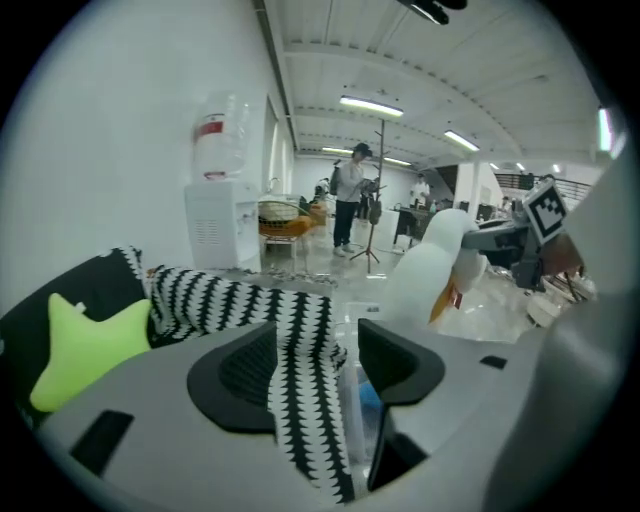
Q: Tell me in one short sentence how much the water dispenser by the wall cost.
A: I can't tell the water dispenser's price from a photo.
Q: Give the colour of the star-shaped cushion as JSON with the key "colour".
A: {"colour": "lime green"}
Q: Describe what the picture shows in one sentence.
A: A wide-angle view past a gripper's black-tipped jaws shows a bright white room with a star-shaped cushion, a black-and-white patterned cloth, a white plush toy, a water dispenser and people standing in the background.
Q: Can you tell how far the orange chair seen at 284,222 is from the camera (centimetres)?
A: 110.6 cm
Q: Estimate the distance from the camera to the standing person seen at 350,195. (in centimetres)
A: 197.4 cm
